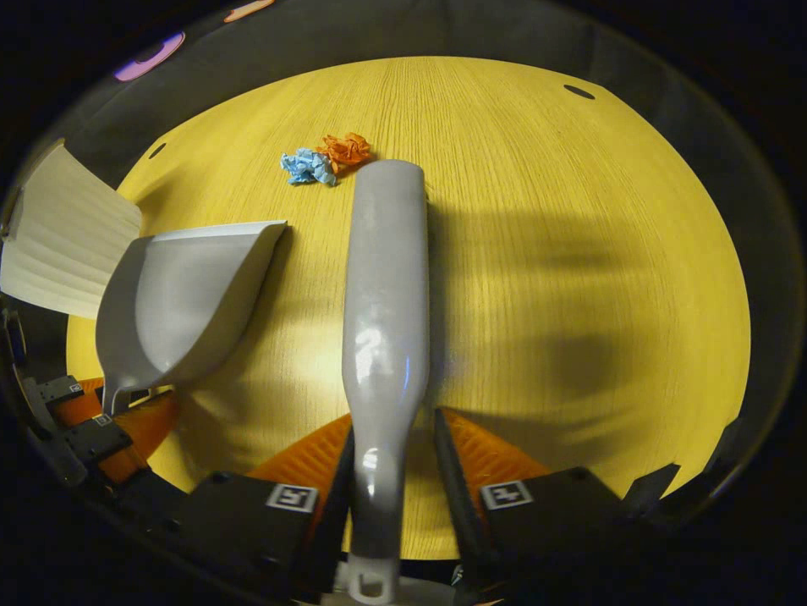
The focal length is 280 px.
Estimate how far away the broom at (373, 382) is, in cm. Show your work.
Real span ≈ 3.5 cm
Edges: (343, 382), (427, 382)
Apparent span = 427 − 343 = 84 px
Depth = focal length × real span / apparent span = 280 × 3.5 / 84 = 11.7 cm
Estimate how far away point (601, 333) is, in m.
0.143
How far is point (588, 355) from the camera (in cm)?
14.3
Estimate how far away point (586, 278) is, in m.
0.149
